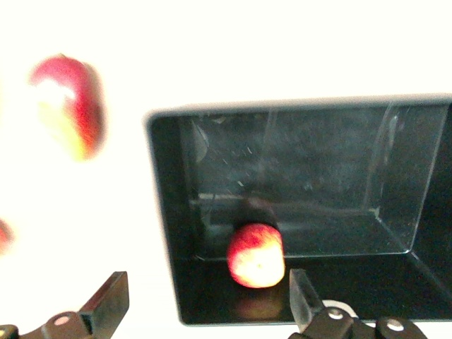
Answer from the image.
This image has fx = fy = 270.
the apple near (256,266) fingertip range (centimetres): 16.9
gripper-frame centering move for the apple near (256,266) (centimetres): right 4.3; down 6.1
